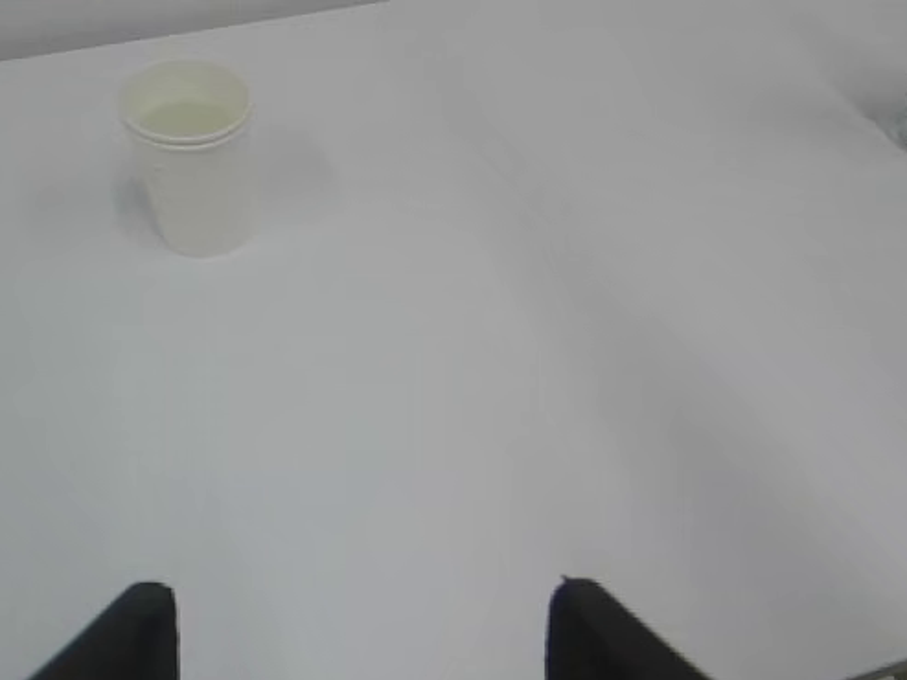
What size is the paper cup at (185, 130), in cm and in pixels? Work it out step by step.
True size ≈ 10.3 cm
Edge pixels: (183, 61), (190, 253)
Size in pixels = √((190 − 183)² + (253 − 61)²) = 192 px
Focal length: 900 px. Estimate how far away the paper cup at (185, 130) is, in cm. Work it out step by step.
Depth = focal length × true size / size in pixels = 900 × 10.3 / 192 = 48.3 cm
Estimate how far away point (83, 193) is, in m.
0.563
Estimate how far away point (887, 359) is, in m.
0.478
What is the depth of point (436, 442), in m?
0.445
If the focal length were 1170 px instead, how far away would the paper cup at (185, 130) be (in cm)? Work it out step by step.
Depth = focal length × true size / size in pixels = 1170 × 10.3 / 192 = 62.8 cm
